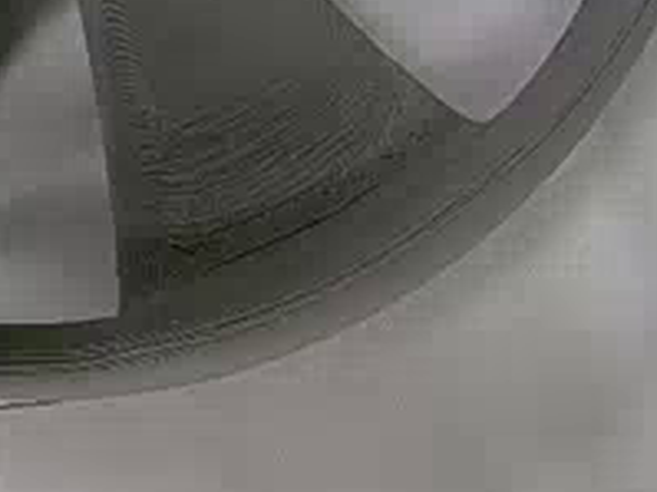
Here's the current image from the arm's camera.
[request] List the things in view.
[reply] Part of a dark gray wheel-like object and a pale gray surface.
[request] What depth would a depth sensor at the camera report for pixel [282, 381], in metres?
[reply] 0.175 meters
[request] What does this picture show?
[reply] It shows a blurry close-up of part of a dark gray, round, wheel-like object with openings in it, against a pale gray surface.
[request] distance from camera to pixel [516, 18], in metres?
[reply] 0.192 meters
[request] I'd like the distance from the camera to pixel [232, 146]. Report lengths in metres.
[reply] 0.164 meters
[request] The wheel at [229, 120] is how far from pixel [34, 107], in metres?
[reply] 0.057 meters
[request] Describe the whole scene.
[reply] A dark gray round part with a curved rim fills the upper left of the view, and pale gray shows through its openings. Fine curved lines run across the dark area between the openings. The rest of the view is a plain, light gray surface, and the image is blurry and blocky.
